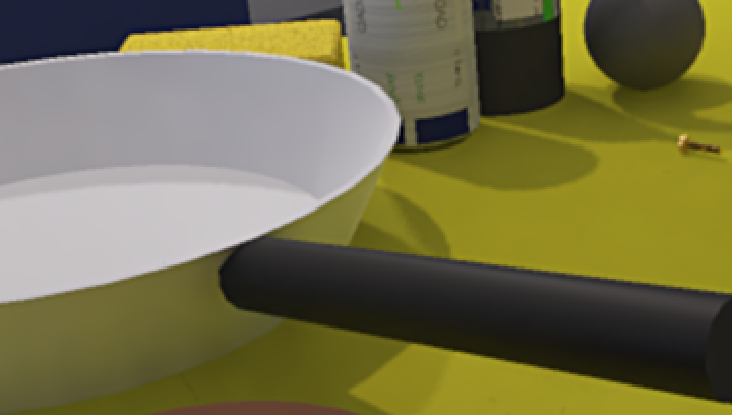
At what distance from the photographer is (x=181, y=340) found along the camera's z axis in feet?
1.316

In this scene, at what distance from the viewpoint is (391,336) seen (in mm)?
334

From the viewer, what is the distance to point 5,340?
14.80 inches

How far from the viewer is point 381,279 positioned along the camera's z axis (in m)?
0.331

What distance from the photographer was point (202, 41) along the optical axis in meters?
0.640

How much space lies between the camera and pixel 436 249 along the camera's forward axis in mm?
475

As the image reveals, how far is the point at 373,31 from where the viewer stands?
54.8cm

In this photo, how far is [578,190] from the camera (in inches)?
20.17

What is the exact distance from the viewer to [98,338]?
1.262 ft
